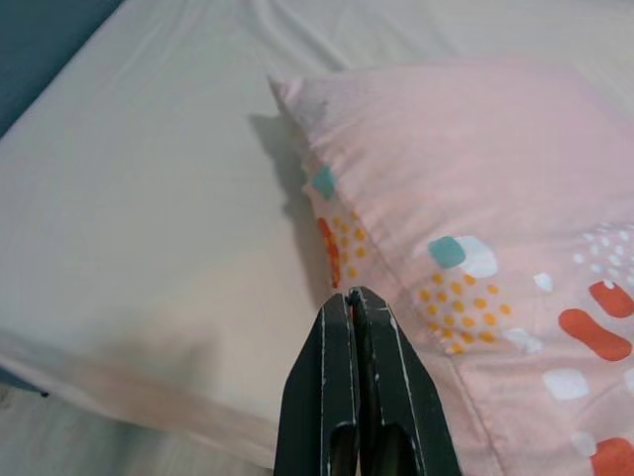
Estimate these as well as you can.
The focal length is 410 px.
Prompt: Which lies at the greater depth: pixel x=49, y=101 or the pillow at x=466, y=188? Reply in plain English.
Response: Pixel x=49, y=101 is the farther one.

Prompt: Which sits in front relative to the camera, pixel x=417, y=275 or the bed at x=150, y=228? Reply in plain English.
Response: Pixel x=417, y=275, I think.

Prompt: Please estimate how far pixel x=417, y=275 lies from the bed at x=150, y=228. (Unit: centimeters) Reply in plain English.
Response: Around 28.1 cm.

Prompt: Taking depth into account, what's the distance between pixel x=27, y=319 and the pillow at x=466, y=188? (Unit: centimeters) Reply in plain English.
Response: They're about 38.6 cm apart.

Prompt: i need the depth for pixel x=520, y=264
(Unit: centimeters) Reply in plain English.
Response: It's roughly 23.8 cm from the lens.

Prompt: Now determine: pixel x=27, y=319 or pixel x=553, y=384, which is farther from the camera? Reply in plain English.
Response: The more distant is pixel x=27, y=319.

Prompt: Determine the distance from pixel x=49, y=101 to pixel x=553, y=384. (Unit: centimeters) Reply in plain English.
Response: Best guess: 61.3 cm.

